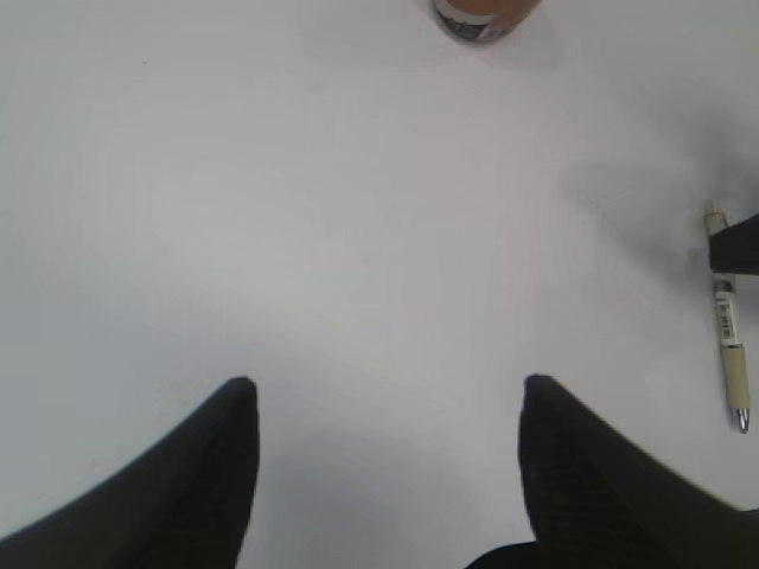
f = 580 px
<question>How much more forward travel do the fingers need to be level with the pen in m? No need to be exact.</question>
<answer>0.23 meters in the pointing direction.</answer>
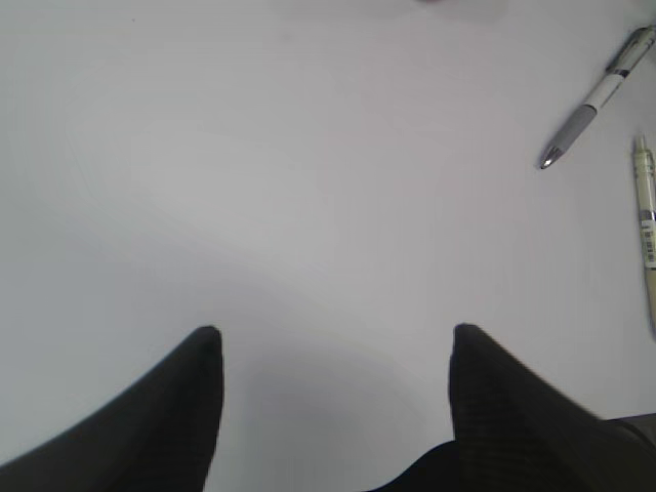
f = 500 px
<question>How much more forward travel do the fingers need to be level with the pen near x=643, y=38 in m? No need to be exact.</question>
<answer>0.27 meters in the pointing direction.</answer>
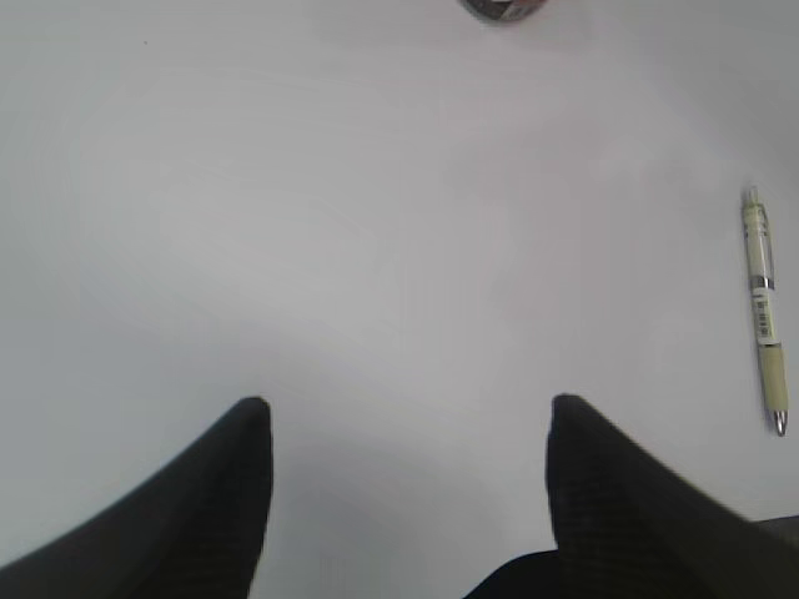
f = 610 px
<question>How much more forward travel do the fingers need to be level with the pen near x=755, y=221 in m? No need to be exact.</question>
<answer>0.24 meters in the pointing direction.</answer>
